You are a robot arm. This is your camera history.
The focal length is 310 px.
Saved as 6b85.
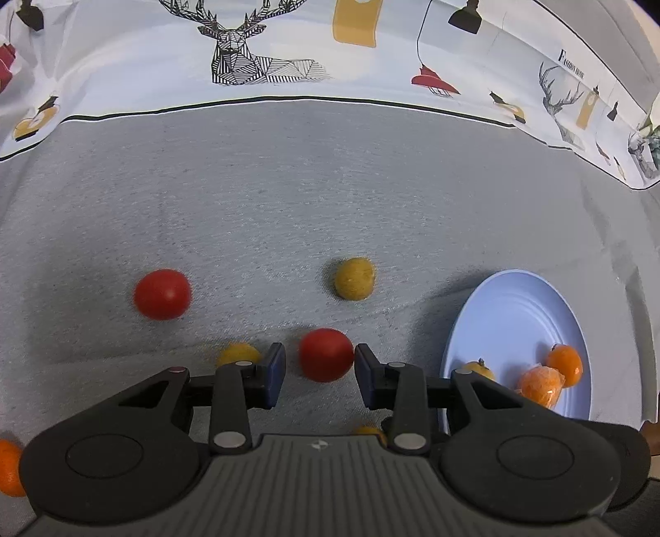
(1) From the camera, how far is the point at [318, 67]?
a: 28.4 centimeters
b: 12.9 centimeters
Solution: a
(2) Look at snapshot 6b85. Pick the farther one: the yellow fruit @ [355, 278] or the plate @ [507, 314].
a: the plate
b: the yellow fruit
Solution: a
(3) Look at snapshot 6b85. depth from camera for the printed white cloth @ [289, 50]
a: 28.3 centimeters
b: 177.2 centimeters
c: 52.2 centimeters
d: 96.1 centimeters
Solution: a
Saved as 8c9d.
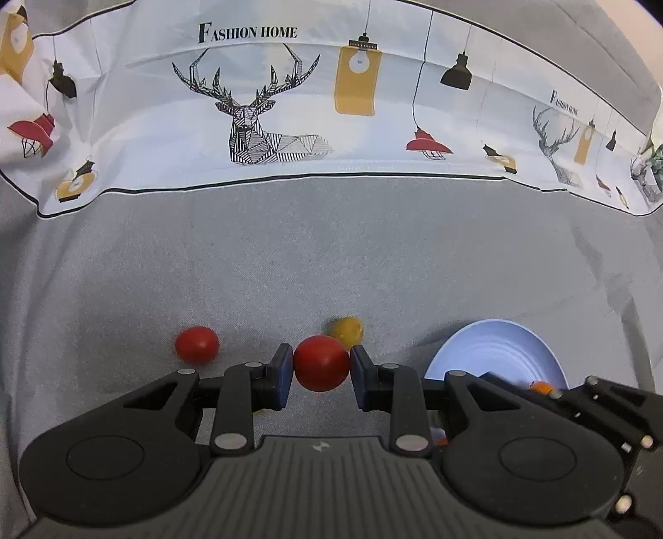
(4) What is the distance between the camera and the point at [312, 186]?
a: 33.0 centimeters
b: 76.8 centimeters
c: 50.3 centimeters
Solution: a
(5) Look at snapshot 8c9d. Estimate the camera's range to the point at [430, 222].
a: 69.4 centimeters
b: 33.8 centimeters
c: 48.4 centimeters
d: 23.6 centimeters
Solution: b
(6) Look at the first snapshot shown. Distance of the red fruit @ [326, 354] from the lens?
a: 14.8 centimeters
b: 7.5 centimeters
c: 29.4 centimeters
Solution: a
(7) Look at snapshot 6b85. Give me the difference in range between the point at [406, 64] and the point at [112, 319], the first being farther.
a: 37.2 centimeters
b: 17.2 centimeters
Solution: b
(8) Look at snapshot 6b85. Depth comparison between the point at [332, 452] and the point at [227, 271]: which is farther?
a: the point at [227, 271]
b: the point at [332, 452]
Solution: a
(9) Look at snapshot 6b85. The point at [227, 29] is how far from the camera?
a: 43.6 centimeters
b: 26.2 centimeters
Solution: b
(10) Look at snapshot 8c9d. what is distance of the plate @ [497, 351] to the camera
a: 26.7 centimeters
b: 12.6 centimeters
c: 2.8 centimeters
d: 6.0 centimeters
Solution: a
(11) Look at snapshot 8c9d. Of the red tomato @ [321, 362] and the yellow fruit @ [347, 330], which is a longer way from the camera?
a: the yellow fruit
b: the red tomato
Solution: a
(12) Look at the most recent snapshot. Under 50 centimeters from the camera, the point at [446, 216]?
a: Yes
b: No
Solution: a
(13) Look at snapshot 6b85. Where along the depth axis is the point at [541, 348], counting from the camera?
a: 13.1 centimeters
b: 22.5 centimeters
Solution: b
